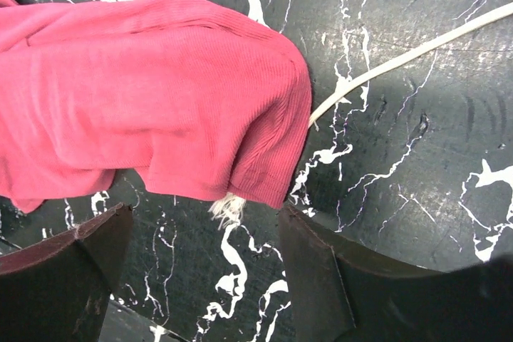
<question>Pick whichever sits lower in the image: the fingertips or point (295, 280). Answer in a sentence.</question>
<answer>Point (295, 280) is lower in the image.</answer>
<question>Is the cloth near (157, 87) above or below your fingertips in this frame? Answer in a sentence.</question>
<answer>In the frame, the cloth near (157, 87) is above the fingertips.</answer>
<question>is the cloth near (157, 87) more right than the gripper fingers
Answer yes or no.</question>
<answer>No</answer>
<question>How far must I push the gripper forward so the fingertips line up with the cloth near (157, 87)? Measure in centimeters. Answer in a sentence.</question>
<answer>To be level with the cloth near (157, 87), the gripper must still advance 9.1 cm.</answer>
